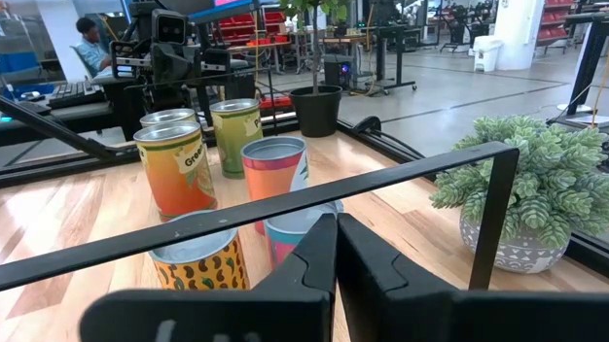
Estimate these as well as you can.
Measured from the camera, is the point at x=551, y=36 farther than the point at x=55, y=320?
1: Yes 2: No
1

distance from camera to the point at x=423, y=142?
1: 251.6 cm 2: 504.2 cm 3: 1010.5 cm
1

So how far away from us is the point at x=363, y=330 in this picture?
1: 7.0 cm 2: 1.9 cm 3: 1.0 cm 4: 3.7 cm
1

Which sits in front relative to the camera, the point at x=276, y=311 or the point at x=28, y=294?
1: the point at x=276, y=311 2: the point at x=28, y=294
1

What is the distance between the camera and the point at x=507, y=35?
1: 201.9 cm 2: 416.8 cm
2

How far does the point at x=276, y=311 sit from the point at x=423, y=142?
1: 376.2 cm 2: 268.2 cm
2

